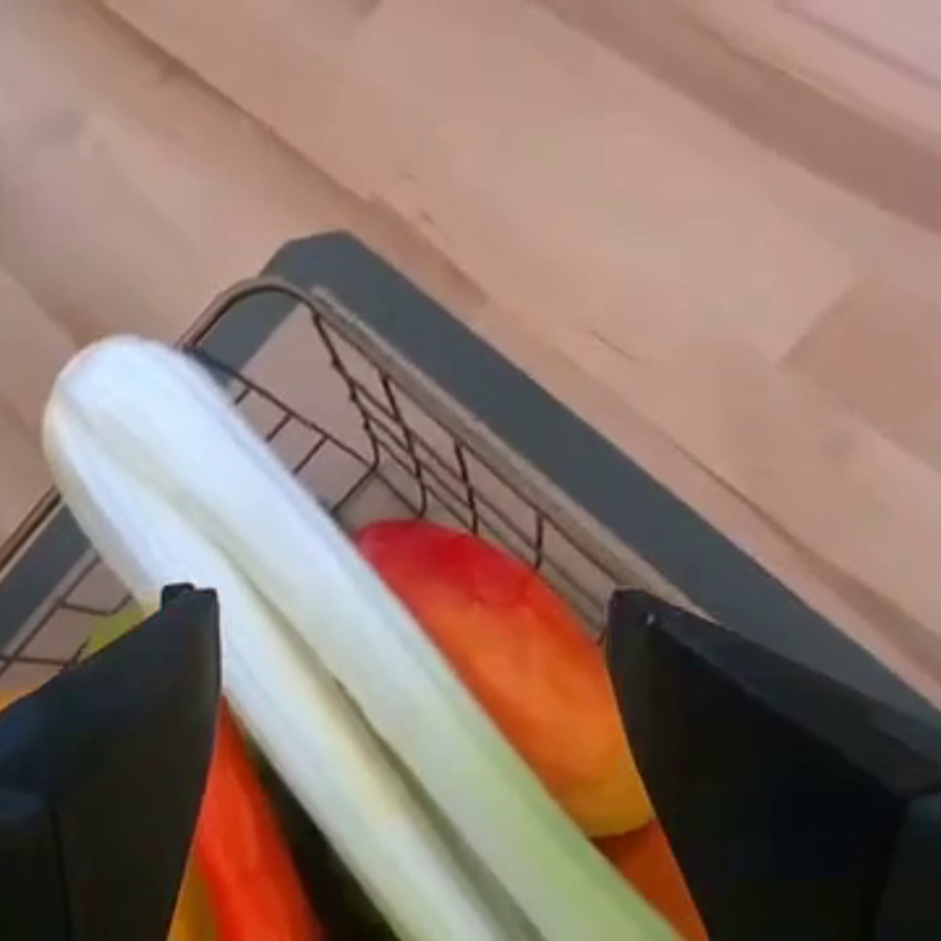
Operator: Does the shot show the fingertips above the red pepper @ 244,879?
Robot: Yes.
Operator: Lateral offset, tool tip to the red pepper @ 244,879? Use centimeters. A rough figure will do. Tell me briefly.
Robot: I'd say 4cm to the left.
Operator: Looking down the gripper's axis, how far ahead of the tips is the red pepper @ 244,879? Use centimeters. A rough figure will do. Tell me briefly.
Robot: About 6cm.
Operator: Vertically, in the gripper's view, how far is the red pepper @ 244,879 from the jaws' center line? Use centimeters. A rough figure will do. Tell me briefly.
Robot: Jog 10cm down.
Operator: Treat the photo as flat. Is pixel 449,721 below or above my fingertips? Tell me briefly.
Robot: Pixel 449,721 appears below the fingertips in the photo.
